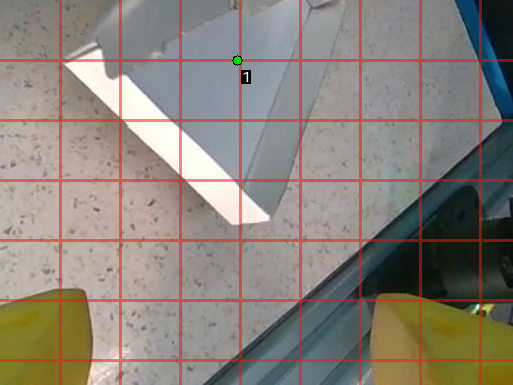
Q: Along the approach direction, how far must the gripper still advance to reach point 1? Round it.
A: ~29cm.
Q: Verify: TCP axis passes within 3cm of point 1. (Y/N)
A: N.
